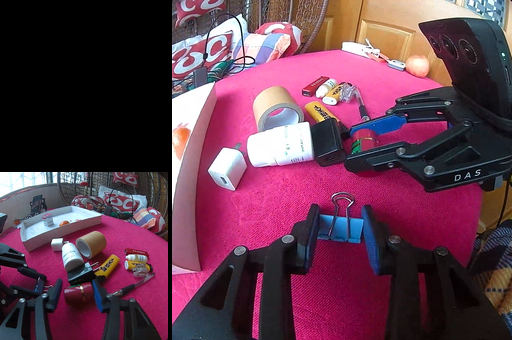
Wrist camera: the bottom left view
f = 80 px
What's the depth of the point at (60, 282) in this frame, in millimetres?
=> About 104 millimetres.
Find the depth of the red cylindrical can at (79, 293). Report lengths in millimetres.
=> About 98 millimetres.
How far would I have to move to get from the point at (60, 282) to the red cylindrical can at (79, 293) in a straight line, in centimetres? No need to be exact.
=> About 3 centimetres.
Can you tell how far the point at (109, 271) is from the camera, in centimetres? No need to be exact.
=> About 14 centimetres.
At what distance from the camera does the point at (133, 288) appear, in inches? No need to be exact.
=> About 5 inches.
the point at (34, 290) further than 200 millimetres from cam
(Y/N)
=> N.
